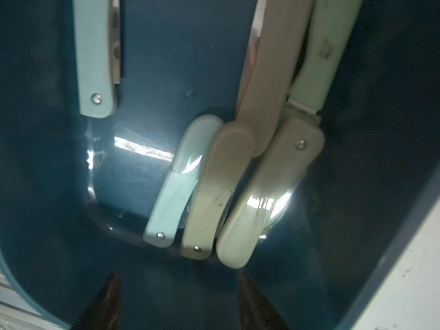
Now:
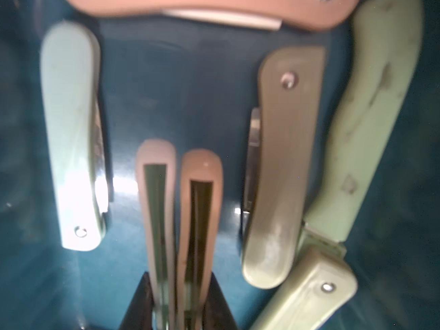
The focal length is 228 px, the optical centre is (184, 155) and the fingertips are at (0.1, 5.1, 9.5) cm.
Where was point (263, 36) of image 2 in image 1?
out of view
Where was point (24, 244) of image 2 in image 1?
[48, 106]
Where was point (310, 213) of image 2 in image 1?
[294, 84]
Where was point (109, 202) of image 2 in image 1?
[121, 77]
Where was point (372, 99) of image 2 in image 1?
out of view
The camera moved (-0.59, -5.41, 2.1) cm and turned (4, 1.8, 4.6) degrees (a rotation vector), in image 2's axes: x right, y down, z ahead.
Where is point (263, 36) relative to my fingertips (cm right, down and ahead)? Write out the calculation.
Same point in image 1: out of view, so can't triangulate
Estimated depth ≈ 8.7 cm
Right of the camera ≈ 3.1 cm
Down from the camera ≈ -4.2 cm
Offset = (right, down, depth) - fingertips = (3.1, -4.2, 8.7) - (0.1, 5.1, 9.5) = (3.0, -9.3, -0.8) cm
Between the fingers? no
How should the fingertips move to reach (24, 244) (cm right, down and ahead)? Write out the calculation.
Same point in image 1: (48, 106)
Lens distortion: small, but non-square pixels can throw off triangulation
Estimated depth ≈ 11.1 cm
Right of the camera ≈ -7.8 cm
Down from the camera ≈ 4.0 cm
Offset = (right, down, depth) - fingertips = (-7.8, 4.0, 11.1) - (0.1, 5.1, 9.5) = (-7.9, -1.1, 1.6) cm
Between the fingers? no
